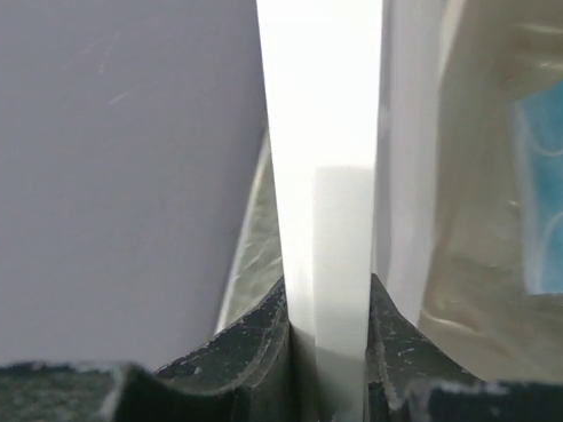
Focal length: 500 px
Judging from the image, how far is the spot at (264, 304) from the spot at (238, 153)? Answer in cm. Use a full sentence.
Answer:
The 3D distance between the spot at (264, 304) and the spot at (238, 153) comes to 43.9 centimeters.
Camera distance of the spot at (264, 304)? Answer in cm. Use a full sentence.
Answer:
The range from the camera to the spot at (264, 304) is 11.2 centimeters.
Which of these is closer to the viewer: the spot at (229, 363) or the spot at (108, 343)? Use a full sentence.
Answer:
From the camera's viewpoint, the closer of the spot at (229, 363) and the spot at (108, 343) is the spot at (229, 363).
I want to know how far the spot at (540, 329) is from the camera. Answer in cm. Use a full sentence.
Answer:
The distance between the lens and the spot at (540, 329) is 39.7 centimeters.
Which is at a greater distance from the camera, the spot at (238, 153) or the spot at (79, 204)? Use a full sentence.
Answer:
Comparing how far the spot at (238, 153) and the spot at (79, 204) are from the camera, the farther is the spot at (238, 153).
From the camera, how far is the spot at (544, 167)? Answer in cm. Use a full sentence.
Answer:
Seen from the camera, the spot at (544, 167) lies at a depth of 38.8 centimeters.
